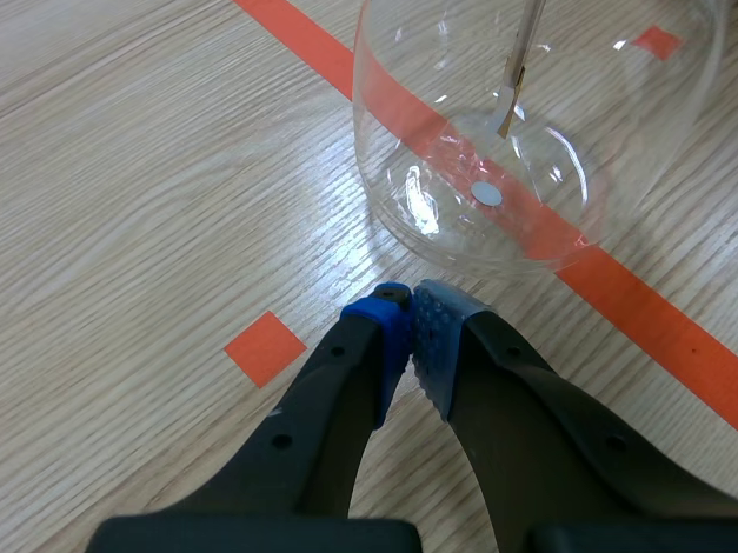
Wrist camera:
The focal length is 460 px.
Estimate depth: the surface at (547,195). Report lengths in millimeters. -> 170 mm
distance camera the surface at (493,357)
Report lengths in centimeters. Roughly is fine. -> 11 cm
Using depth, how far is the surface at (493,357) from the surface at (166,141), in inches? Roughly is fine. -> 6 in
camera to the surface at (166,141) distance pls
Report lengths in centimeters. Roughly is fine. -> 19 cm
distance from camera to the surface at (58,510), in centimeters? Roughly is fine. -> 13 cm
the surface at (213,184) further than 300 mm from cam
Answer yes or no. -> no
